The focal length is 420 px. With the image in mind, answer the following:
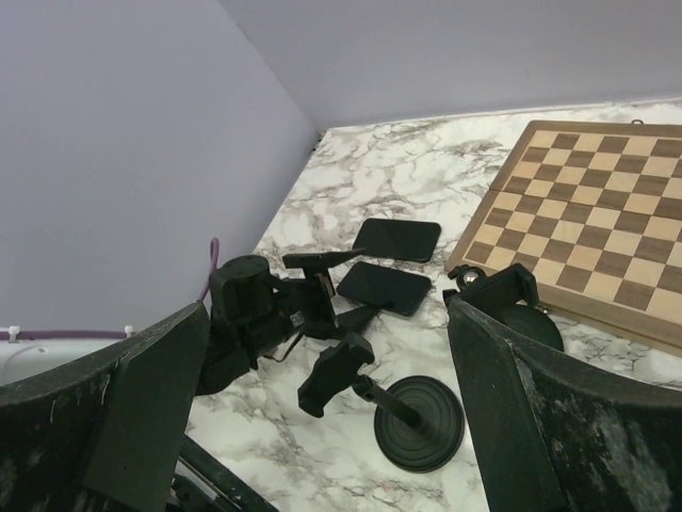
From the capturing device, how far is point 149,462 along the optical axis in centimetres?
10.5

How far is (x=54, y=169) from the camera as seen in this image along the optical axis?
63.8 centimetres

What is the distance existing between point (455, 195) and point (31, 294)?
26.80 inches

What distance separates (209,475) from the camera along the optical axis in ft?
2.059

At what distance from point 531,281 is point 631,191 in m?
0.280

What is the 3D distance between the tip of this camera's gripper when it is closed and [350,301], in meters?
0.523

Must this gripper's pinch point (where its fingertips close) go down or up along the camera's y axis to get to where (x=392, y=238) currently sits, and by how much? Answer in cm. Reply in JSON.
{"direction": "up", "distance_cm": 5.2}

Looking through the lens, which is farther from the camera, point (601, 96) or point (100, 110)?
point (100, 110)

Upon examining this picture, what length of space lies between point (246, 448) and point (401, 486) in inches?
9.96

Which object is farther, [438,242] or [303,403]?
[438,242]

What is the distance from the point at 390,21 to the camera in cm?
68.6

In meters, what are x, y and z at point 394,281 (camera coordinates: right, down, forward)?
(0.078, 0.035, 0.640)

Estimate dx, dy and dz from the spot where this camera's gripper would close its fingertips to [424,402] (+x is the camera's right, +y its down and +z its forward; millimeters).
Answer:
(104, 155, 355)

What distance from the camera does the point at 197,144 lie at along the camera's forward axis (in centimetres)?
80.7

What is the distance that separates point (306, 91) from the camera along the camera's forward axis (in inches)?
36.65

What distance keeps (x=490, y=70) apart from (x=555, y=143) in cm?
17.4

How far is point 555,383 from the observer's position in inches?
3.03

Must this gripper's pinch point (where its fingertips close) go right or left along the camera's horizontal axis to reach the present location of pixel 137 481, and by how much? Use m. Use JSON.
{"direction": "left", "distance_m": 0.043}

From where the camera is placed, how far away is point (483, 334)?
0.111 m

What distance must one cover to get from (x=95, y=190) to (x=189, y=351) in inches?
26.55

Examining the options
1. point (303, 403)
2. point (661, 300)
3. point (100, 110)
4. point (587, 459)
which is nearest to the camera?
point (587, 459)

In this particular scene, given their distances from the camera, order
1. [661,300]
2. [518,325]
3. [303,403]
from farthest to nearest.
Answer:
[518,325], [661,300], [303,403]

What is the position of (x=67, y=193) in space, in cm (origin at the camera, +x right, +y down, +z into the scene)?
(-43.7, -10.2, 65.5)

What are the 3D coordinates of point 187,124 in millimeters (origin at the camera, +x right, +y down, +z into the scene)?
(-297, -253, 788)

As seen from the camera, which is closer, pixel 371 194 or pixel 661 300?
pixel 661 300

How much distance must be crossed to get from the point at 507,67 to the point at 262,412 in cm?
66.4

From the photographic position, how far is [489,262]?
1.811ft
